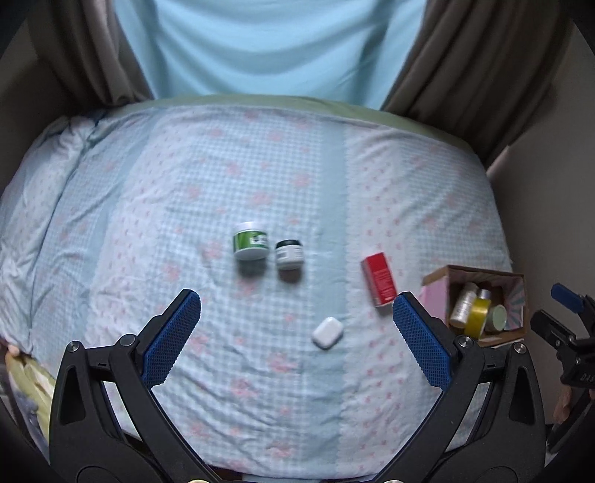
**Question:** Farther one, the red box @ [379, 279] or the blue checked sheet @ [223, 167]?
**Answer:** blue checked sheet

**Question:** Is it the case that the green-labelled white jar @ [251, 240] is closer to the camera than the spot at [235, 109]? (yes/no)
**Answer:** yes

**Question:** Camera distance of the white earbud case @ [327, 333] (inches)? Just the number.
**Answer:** 15.6

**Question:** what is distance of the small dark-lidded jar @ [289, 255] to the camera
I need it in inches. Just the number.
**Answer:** 16.5

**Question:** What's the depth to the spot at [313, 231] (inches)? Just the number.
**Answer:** 19.5

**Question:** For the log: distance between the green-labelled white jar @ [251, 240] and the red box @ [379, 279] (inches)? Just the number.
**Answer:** 10.2

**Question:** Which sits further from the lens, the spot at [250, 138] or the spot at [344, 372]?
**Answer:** spot at [250, 138]

